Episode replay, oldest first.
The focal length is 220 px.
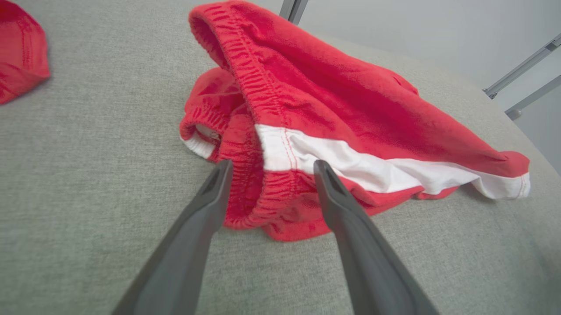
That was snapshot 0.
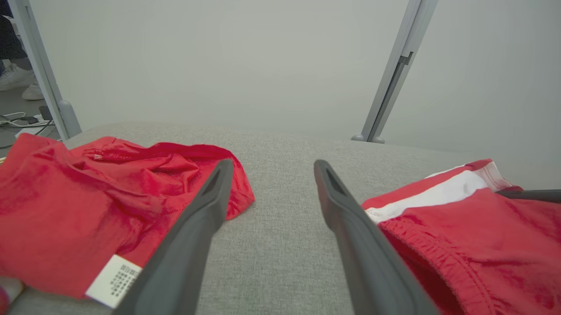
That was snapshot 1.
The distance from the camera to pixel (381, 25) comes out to 542 mm.
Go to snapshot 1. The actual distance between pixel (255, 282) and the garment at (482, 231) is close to 214 mm.
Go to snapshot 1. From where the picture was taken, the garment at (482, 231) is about 196 mm away.
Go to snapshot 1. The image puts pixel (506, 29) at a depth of 532 mm.
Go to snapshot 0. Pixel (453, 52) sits 791 mm from the camera.
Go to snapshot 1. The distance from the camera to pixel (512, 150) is 722 mm.
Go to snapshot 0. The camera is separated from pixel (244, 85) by 103 mm.
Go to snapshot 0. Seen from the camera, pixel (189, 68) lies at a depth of 194 mm.
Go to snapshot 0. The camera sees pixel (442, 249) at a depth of 179 mm.
